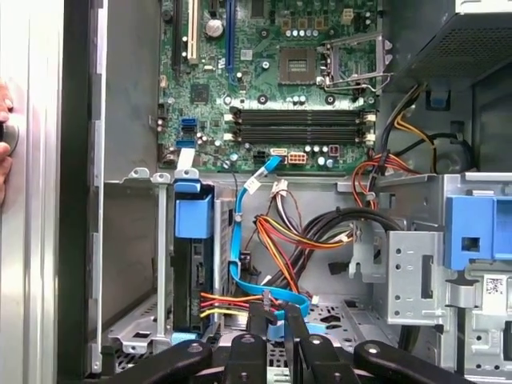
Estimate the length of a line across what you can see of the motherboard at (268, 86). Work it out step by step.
Physical size: about 24.3 cm
Edge pixels: (160, 86), (381, 86)
Apparent size = 381 - 160 = 221 px
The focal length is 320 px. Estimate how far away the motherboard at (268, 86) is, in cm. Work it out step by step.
Depth = focal length * physical size / apparent size = 320 * 24.3 / 221 = 35.2 cm
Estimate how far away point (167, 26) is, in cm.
36.5
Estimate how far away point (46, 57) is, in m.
0.394
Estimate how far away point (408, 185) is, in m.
0.258
